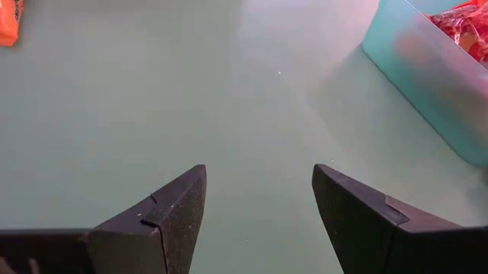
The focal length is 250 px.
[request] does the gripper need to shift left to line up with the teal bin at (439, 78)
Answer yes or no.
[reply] No
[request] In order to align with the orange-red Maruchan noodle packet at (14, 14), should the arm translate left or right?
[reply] Left, as far as I can tell.
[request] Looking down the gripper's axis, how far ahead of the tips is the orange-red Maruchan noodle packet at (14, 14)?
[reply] 15.4 centimeters or so.
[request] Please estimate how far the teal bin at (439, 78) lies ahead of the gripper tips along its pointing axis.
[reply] Approximately 11.9 centimeters.
